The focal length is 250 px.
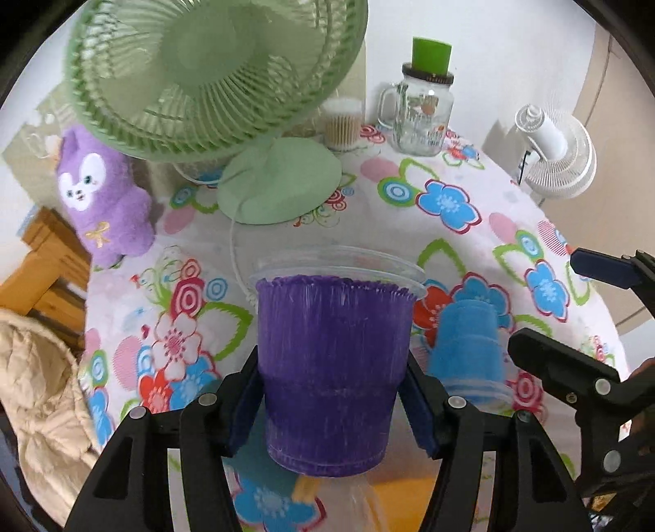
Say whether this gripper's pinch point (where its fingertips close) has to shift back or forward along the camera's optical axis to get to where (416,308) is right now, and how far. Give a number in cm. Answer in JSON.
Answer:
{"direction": "forward", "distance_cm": 9.6}

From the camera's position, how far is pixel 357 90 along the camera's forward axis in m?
0.33

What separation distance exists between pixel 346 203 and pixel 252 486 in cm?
31.6

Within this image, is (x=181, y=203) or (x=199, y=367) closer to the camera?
(x=199, y=367)

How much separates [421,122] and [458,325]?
280 millimetres

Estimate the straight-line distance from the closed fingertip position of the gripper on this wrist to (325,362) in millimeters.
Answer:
57

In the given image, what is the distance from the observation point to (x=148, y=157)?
14.5cm

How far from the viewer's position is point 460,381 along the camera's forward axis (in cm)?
13.4

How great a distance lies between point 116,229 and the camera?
0.752 ft

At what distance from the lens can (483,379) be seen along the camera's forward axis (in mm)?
128

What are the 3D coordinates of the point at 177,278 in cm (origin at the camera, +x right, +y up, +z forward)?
(-17.9, 0.7, 25.7)

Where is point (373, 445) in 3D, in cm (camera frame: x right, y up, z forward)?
(1.6, -5.9, 7.8)

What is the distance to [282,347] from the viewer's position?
0.260 ft

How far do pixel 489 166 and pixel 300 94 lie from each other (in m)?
0.35

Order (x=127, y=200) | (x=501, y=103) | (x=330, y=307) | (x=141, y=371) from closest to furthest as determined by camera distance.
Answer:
(x=330, y=307)
(x=141, y=371)
(x=127, y=200)
(x=501, y=103)

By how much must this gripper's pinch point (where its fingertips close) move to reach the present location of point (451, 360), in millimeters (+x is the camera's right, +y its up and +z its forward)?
(82, -16, 20)

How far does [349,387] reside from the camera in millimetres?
74

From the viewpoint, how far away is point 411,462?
0.16 meters

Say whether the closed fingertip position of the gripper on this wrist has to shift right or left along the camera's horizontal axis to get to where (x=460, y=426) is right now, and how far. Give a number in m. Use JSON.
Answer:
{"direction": "right", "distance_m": 0.040}

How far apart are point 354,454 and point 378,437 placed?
0.038ft

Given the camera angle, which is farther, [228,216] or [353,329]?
[228,216]

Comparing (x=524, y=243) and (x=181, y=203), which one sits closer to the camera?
(x=524, y=243)

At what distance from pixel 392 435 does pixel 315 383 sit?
0.490 ft

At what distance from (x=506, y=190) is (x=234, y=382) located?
418mm

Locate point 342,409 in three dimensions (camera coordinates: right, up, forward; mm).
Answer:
(4, -40, 74)

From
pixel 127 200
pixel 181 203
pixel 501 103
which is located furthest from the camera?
pixel 501 103

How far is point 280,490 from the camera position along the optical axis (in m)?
0.16
